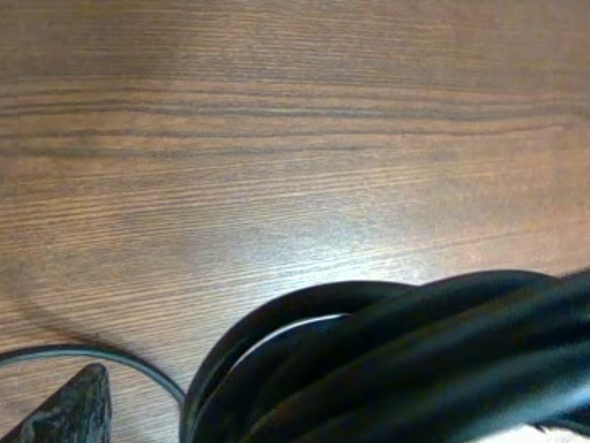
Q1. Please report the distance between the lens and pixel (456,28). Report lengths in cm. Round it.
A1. About 35 centimetres from the camera.

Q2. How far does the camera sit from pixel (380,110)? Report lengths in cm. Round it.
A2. Around 32 centimetres.

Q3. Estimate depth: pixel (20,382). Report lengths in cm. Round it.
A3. The depth is 23 centimetres.

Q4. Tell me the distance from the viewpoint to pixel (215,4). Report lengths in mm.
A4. Depth: 262 millimetres.

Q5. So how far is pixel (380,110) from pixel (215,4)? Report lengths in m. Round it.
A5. 0.12 metres or so.

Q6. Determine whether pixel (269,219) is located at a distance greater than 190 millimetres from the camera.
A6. yes

